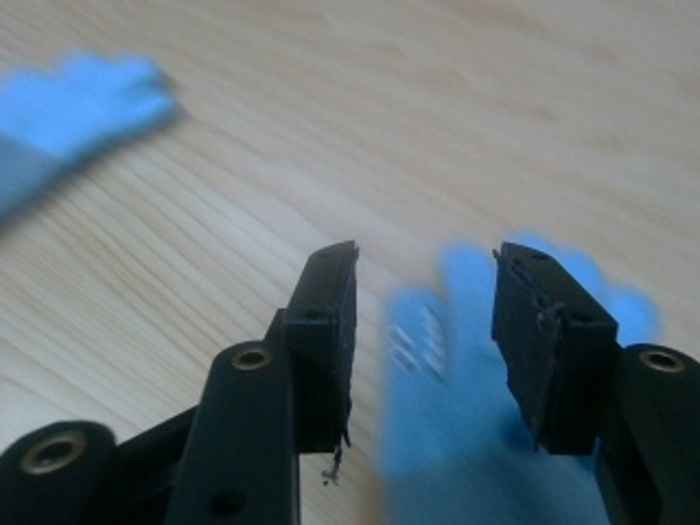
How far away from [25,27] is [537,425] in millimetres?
325

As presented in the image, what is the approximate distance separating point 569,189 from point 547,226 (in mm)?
23

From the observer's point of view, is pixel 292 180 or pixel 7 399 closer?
pixel 7 399

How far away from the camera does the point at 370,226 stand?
188 mm

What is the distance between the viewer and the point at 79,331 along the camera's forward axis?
171mm

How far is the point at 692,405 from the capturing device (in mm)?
57

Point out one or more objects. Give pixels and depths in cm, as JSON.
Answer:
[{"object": "blue glove", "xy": [442, 436], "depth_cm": 13.4}]

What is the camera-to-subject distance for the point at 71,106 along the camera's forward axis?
215 millimetres

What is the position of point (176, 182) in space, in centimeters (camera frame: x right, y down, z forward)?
(-7.3, -3.4, 20.5)

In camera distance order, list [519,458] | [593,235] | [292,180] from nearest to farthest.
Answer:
[519,458], [593,235], [292,180]

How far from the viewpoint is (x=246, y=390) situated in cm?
6.6

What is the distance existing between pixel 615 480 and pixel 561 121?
19.0cm

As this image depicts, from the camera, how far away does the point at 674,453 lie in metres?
0.050

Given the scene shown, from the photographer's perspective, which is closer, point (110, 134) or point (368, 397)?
point (368, 397)

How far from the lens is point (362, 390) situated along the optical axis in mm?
154

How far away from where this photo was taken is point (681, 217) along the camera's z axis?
18.2 cm

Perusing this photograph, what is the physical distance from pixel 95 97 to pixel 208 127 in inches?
1.98

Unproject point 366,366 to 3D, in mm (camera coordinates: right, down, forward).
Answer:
(6, 34, 158)
